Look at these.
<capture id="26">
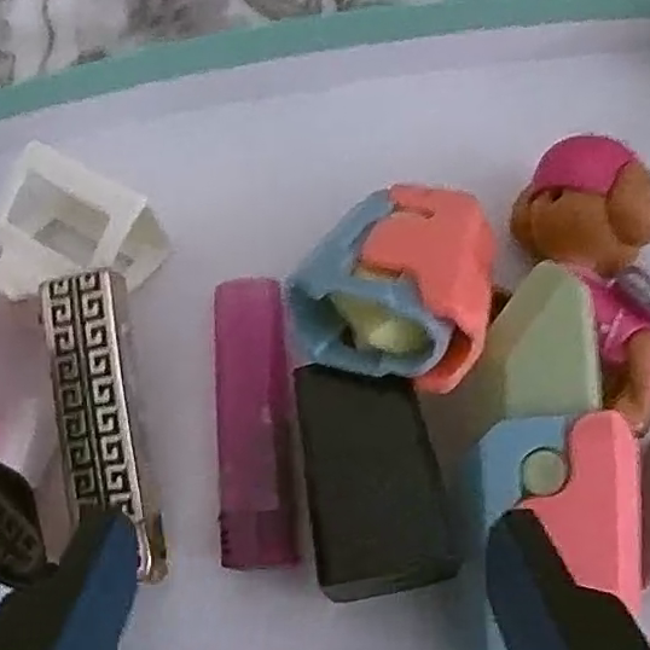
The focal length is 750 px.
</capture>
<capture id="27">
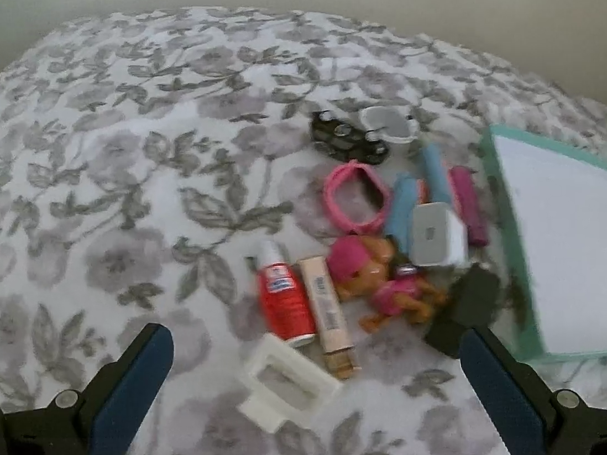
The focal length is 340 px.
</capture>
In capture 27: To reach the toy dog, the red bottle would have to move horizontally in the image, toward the right.
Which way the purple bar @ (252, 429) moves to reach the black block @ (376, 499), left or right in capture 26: right.
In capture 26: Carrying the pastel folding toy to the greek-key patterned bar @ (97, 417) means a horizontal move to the left in the frame.
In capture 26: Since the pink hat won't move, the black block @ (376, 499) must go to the right in the image to meet it.
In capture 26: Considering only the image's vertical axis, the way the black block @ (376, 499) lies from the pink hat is down.
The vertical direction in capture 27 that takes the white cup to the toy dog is down.
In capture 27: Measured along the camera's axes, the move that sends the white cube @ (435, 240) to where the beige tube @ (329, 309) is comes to 2.7 inches to the left, 1.6 inches down and 0.3 inches back.
